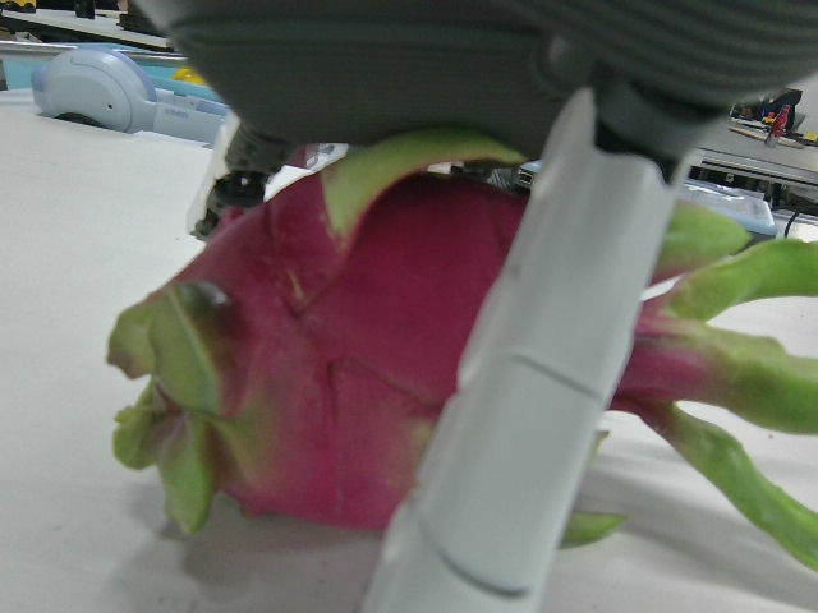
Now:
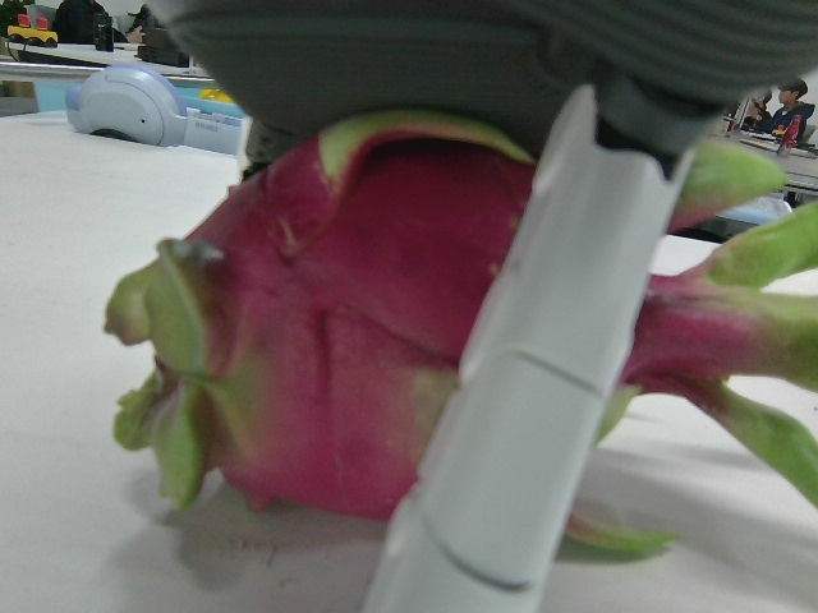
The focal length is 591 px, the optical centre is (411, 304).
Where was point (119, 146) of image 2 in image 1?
[86, 133]
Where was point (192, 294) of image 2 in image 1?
moved
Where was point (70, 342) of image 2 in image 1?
[5, 364]
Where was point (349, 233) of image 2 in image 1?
moved
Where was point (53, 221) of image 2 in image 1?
[2, 220]
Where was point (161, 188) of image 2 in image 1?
[123, 182]
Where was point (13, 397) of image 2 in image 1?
out of view
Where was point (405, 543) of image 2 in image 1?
on the gripper
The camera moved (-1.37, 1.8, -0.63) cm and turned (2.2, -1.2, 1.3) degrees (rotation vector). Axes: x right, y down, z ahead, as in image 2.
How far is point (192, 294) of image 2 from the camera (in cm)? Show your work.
Match in image 1: it moved, so can't triangulate
Depth ≈ 10.7 cm
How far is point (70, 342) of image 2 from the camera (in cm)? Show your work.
Match in image 1: (5, 364)
Lens distortion: small
Without the rotation = (5, 364) rotated by (-2.2, 1.2, -1.3) degrees = (23, 395)
Disparity in y = 395 - 342 = 53 px
Pixels from centre = 395 - 304 = 91 px
Depth = (focal length * move down - pixels from centre * move ahead) / disparity = (591 * 1.8 - 91 * (-0.63)) / 53 = (1063.8 - (-57.33)) / 53 = 1121.13 / 53 = 21.2 cm
